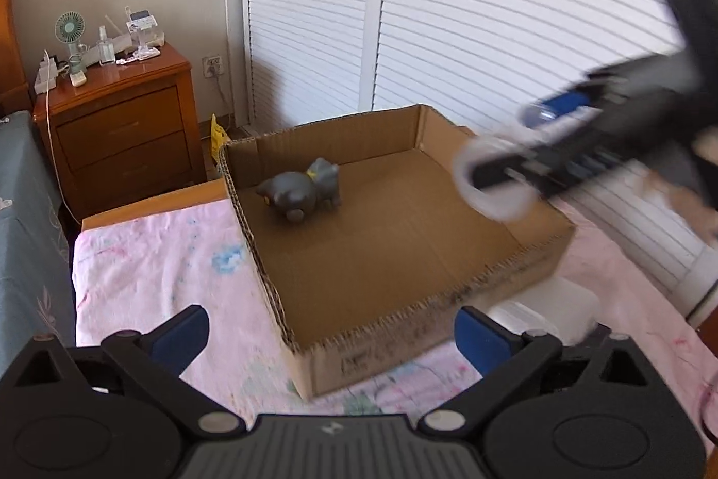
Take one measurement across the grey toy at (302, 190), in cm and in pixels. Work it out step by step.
Physical size ≈ 4.2 cm
Edges: (294, 171), (311, 213)
Size in the image = sqrt((311 - 294)^2 + (213 - 171)^2) = 45 px
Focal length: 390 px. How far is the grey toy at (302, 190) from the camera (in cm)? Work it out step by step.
Depth = focal length * physical size / size in the image = 390 * 4.2 / 45 = 36.4 cm
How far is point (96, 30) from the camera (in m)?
1.020
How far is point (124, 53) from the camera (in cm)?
102.5
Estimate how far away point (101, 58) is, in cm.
97.9
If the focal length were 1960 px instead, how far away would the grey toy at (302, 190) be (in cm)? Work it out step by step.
Depth = focal length * physical size / size in the image = 1960 * 4.2 / 45 = 182.9 cm
